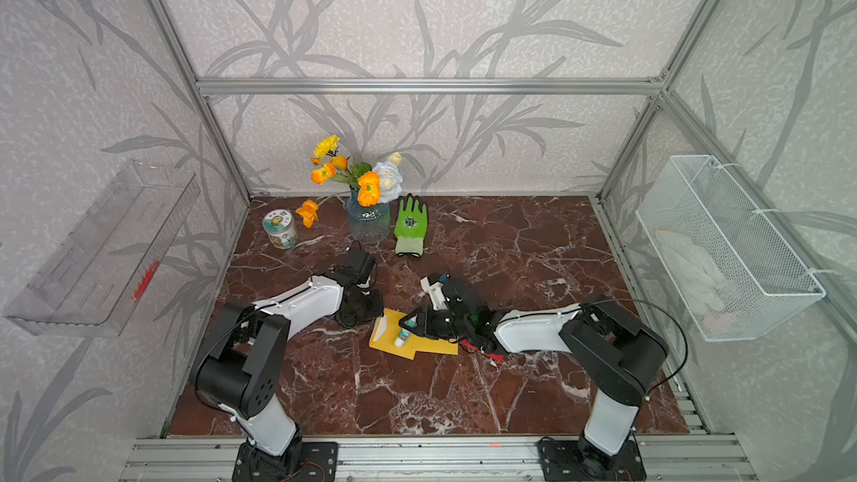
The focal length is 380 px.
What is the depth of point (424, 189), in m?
1.27
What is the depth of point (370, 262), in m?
0.80
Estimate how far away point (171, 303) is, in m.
0.90
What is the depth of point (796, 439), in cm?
66.0
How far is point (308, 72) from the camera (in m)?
0.95
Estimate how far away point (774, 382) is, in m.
0.70
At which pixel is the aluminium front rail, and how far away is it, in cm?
(147, 463), 76.6 cm
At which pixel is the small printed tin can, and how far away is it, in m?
(281, 229), 1.050 m
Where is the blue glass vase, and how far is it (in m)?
(360, 216), 1.029 m
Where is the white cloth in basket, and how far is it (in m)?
(699, 278), 0.776 m
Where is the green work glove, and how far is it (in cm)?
(410, 229), 113.5 cm
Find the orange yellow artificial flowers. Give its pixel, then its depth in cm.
(381, 183), 79.7 cm
